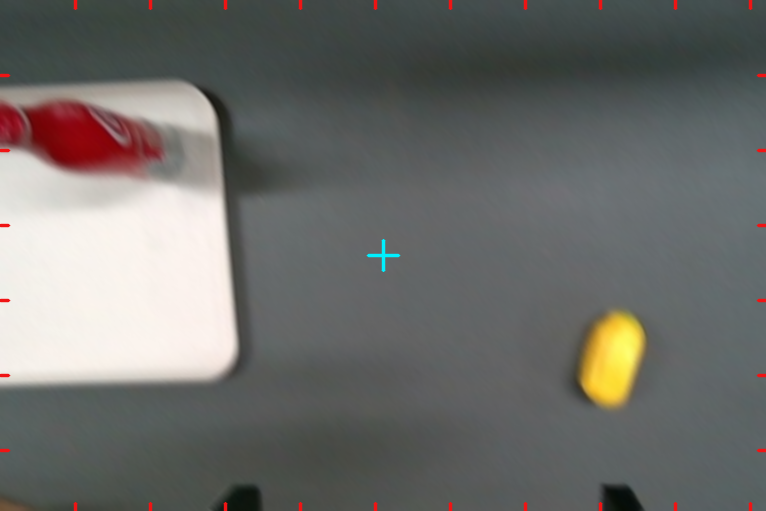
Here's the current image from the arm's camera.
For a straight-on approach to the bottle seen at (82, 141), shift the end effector 25.1 cm left and 13.1 cm up.
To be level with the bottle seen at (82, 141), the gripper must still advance 25.3 cm.
